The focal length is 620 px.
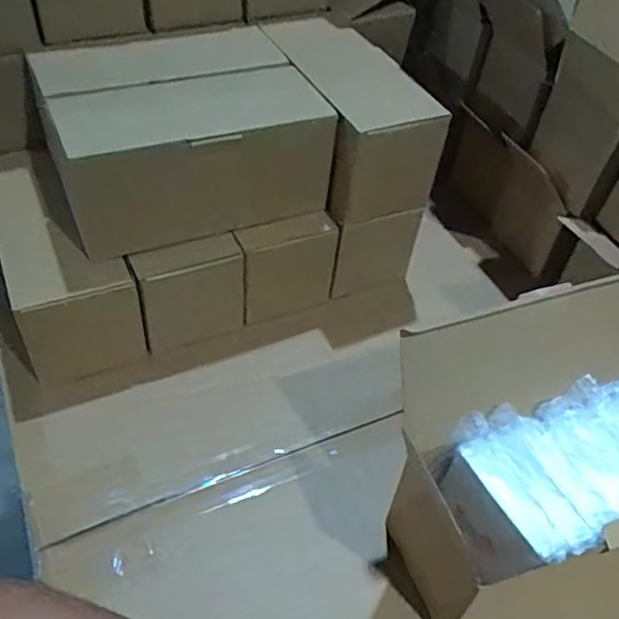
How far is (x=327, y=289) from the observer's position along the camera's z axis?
61.7cm

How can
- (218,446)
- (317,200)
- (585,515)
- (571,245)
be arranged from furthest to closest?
(571,245)
(317,200)
(218,446)
(585,515)

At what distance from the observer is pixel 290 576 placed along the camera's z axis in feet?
1.45

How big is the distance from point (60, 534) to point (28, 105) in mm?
360

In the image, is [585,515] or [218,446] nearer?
[585,515]

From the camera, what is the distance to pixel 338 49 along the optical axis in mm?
600

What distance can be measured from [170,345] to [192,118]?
0.671 ft

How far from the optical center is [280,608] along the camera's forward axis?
0.42m

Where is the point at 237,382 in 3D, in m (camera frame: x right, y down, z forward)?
(-0.063, 0.064, 0.542)

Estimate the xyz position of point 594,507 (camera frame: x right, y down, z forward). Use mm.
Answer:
(179, 124, 389)

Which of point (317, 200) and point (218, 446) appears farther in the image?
point (317, 200)

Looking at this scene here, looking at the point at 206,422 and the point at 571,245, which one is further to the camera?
the point at 571,245

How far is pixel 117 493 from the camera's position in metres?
0.46

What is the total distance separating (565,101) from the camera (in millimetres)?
596

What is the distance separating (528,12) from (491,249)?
0.23 meters

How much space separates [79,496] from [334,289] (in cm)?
29.7

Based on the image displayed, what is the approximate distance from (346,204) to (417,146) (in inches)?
3.09

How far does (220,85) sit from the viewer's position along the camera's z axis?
1.744 feet

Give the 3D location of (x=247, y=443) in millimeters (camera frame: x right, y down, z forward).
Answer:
(-50, 108, 501)

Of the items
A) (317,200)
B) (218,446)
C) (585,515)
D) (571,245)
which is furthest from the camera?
(571,245)

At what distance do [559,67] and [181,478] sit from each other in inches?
19.62

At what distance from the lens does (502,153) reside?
25.29 inches

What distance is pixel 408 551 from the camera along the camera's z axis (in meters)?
0.41
